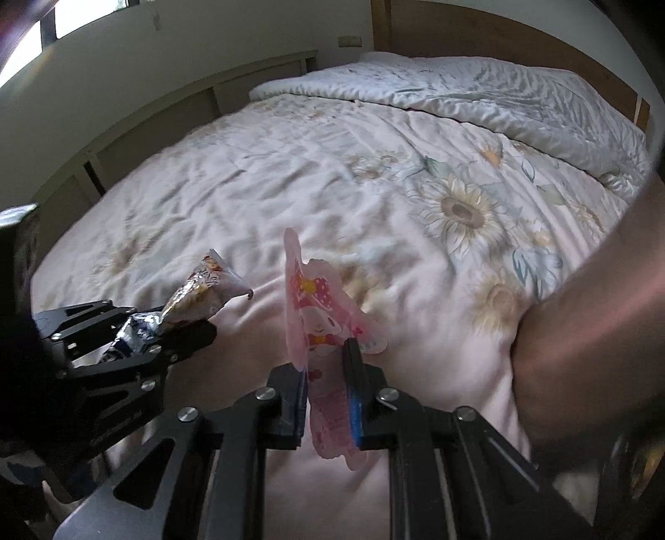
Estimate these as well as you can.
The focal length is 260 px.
### Distance, the surface at (168,178) to the flat pink cartoon-character packet seen at (315,307) (mm)?
368mm.

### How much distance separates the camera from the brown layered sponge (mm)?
Not in the image.

### Does the surface at (401,185) fall at a range of less than 200mm from the camera? Yes or no?
No.

